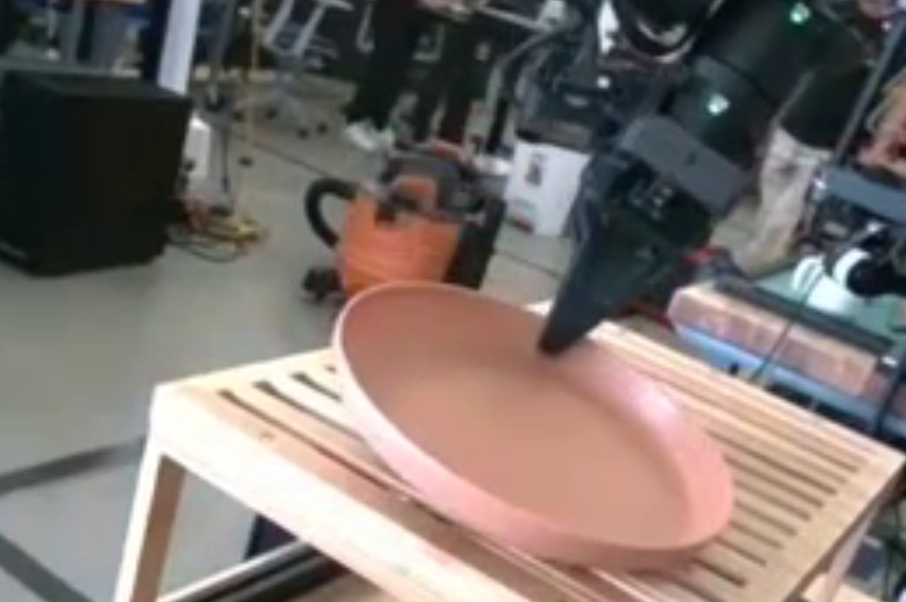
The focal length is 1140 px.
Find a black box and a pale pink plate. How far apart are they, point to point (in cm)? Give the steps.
Black box: at (89, 166), depth ~ 340.2 cm
Pale pink plate: at (554, 453), depth ~ 51.0 cm
Offset in the image plane ~ 138.0 cm
Depth offset = 340.2 - 51.0 = 289.2 cm
Straight-line distance = sqrt(offset in the image plane**2 + depth offset**2) = sqrt(138.0**2 + 289.2**2) = 320.4 cm
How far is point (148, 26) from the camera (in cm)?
398.4
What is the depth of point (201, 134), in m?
4.20
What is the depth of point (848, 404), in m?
1.59
